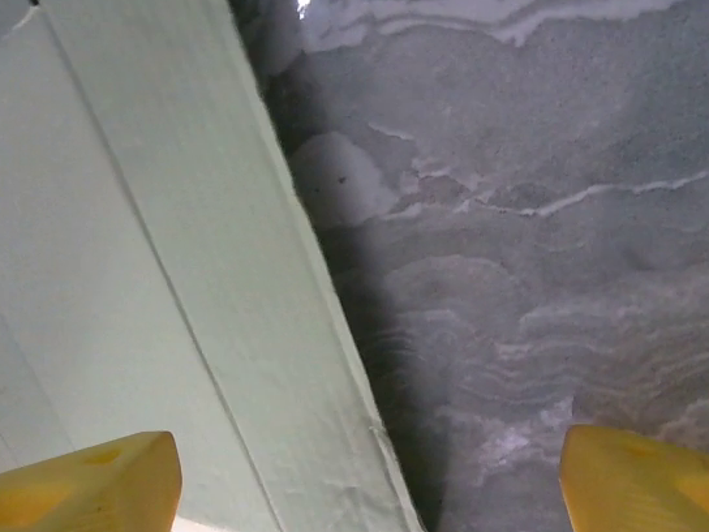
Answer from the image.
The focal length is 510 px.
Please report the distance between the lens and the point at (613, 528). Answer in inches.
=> 3.0 in.
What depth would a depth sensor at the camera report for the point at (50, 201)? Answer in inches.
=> 5.9 in.
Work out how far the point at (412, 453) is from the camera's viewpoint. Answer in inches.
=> 4.9 in.
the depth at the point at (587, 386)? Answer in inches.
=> 3.7 in.
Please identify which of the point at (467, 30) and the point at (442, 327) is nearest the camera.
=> The point at (467, 30).
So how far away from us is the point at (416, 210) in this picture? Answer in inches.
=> 3.8 in.
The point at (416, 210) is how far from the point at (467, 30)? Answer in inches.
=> 1.3 in.
